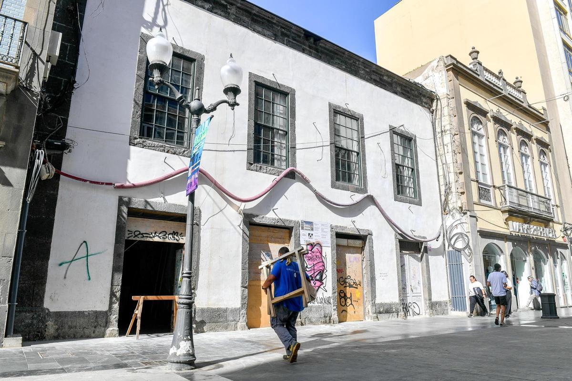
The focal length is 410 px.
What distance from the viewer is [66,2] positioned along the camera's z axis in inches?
345

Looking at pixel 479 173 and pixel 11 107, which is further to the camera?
pixel 479 173

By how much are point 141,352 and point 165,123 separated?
17.5ft

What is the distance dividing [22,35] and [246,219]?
5926 millimetres

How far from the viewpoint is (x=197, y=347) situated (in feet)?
23.4

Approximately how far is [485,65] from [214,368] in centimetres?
2464

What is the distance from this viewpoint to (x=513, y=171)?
1911cm

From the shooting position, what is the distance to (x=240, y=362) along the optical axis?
5.85m

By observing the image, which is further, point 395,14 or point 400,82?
point 395,14

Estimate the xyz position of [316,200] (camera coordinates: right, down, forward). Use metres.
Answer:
(0.90, 0.30, 12.13)

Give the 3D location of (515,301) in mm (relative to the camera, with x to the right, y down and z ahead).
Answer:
(9533, 4623, 17188)

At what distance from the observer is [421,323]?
1190 centimetres

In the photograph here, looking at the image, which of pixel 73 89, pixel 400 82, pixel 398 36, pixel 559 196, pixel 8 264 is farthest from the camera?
pixel 398 36

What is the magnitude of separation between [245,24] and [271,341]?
332 inches

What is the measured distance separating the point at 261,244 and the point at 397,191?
615 centimetres

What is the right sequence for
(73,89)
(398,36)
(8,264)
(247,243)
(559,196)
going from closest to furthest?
(8,264) → (73,89) → (247,243) → (559,196) → (398,36)

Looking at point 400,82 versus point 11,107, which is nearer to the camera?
point 11,107

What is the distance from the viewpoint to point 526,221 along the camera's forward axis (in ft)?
61.9

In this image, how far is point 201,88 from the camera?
1030 centimetres

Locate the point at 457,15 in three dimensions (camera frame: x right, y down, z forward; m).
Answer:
(10.39, -10.62, 25.03)

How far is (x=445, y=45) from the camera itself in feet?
82.6

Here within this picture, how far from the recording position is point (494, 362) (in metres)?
5.48

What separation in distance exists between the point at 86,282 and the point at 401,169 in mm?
11156
